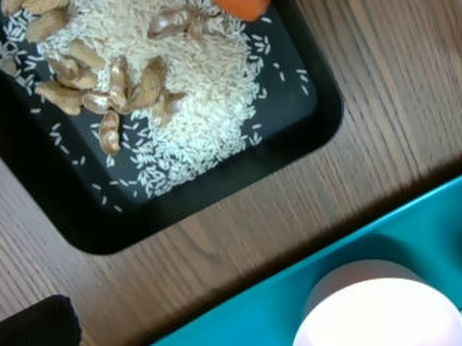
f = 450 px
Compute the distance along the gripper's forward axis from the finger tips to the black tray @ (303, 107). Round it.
0.21m.
